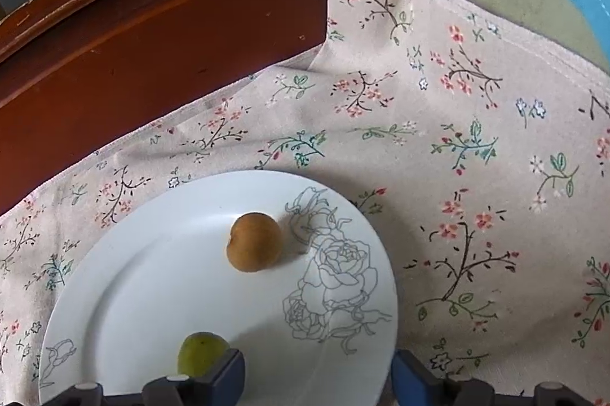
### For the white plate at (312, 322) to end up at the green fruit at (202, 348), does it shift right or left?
Left

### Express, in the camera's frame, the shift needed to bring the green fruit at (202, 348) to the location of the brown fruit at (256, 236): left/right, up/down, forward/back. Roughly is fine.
Right: 2 cm, up: 5 cm and forward: 4 cm

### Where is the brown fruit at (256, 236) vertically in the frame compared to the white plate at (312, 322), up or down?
Up

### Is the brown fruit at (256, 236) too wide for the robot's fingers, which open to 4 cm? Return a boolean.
False

